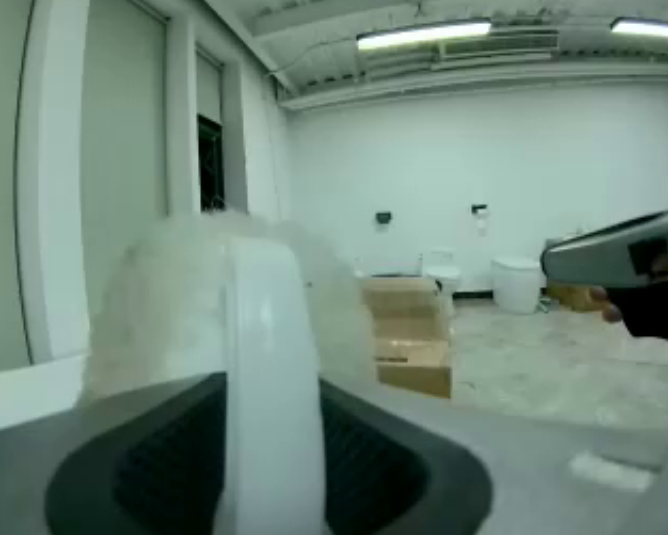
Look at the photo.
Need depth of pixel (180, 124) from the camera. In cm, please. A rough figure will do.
172 cm
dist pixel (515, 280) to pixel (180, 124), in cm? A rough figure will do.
323 cm
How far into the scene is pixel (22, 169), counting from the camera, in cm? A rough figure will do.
83 cm
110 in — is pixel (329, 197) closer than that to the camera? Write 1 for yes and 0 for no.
0
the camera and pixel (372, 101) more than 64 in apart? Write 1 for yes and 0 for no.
1
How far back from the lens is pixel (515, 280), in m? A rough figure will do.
3.13 m
